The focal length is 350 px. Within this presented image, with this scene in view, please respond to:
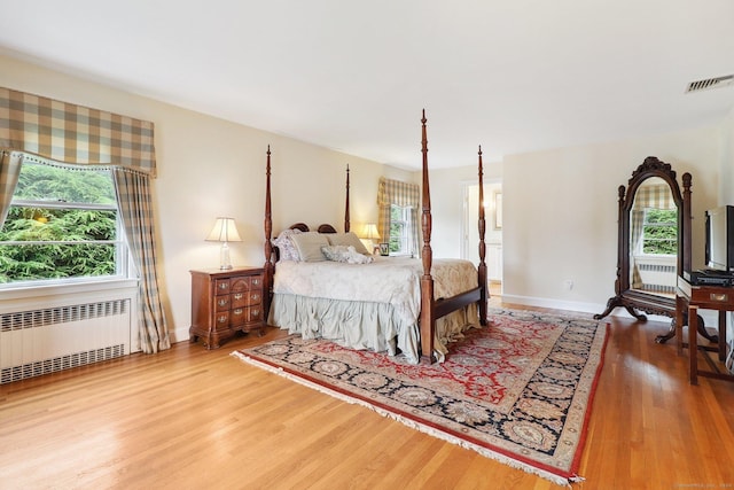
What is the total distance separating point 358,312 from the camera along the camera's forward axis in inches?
130

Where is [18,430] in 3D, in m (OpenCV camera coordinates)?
(-1.91, 1.02, 1.92)

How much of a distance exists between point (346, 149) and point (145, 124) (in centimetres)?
269

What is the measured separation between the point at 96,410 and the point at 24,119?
2147mm

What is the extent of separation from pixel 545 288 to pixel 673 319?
1.69m

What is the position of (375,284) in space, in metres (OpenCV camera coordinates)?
(0.08, 0.35, 3.16)

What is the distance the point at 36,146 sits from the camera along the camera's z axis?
2.61 m

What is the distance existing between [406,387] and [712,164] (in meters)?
4.54

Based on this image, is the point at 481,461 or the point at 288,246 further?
the point at 288,246

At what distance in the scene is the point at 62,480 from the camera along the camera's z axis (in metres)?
1.54

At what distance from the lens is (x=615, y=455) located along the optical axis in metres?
1.71

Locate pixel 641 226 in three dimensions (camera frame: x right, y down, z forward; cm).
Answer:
(327, -22, 416)

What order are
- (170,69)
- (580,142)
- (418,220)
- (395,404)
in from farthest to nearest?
(418,220), (580,142), (170,69), (395,404)

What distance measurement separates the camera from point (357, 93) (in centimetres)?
317

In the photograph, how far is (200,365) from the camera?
2.88 meters

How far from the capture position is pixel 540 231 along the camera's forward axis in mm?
5238

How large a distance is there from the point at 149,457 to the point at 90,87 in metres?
2.95

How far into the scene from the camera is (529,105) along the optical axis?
135 inches

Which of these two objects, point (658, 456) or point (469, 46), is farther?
point (469, 46)

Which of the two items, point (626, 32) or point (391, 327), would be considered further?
point (391, 327)

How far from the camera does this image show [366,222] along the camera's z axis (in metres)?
5.82

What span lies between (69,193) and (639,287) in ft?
19.4

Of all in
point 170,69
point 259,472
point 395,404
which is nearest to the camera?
point 259,472
